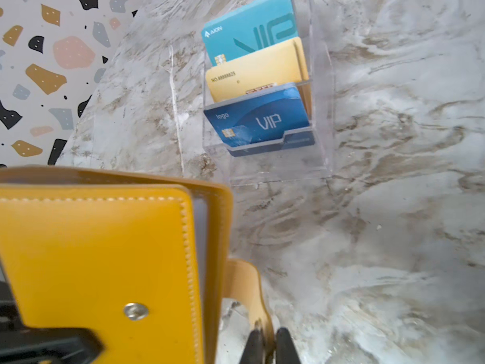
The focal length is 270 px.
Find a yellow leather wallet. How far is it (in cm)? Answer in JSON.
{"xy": [111, 243], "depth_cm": 9.3}
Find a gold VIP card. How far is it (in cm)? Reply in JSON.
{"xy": [273, 66], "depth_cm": 21.1}
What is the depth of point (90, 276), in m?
0.098
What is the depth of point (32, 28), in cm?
43.8
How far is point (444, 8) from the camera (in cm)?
21.3
